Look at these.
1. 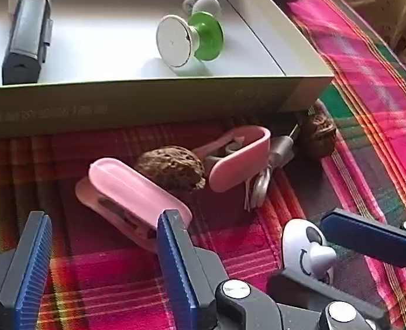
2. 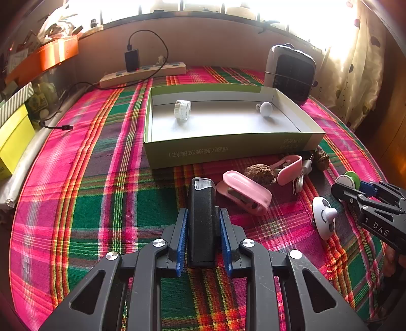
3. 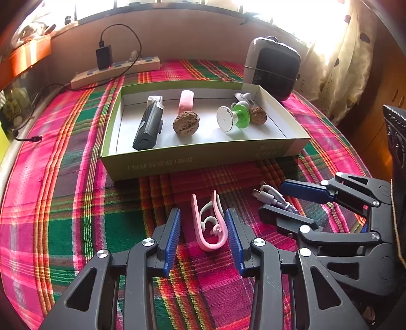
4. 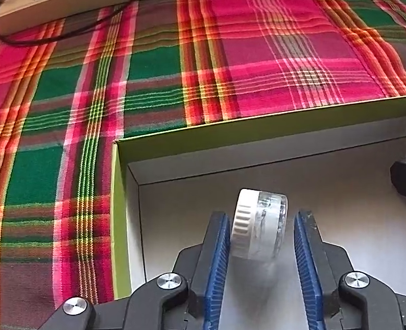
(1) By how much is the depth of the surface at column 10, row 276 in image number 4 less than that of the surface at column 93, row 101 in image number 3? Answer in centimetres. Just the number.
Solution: 8.8
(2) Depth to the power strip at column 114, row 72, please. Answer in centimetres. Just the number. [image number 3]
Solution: 28.8
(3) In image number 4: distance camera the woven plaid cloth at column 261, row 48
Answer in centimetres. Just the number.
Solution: 20.5
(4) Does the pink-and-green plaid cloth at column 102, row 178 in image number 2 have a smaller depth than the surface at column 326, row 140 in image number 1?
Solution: yes
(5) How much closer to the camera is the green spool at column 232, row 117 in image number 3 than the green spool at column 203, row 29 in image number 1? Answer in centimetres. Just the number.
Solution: 4.1
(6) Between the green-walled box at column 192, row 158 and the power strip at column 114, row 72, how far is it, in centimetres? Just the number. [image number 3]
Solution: 35.4
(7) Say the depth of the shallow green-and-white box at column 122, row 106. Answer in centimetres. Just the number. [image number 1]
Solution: 16.6
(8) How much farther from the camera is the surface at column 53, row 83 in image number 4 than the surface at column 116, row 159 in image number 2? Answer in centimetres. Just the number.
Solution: 4.2
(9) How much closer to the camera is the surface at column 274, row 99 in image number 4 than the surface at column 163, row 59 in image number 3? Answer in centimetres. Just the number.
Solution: 22.8
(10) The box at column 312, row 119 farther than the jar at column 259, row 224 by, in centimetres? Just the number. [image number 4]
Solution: 2.0
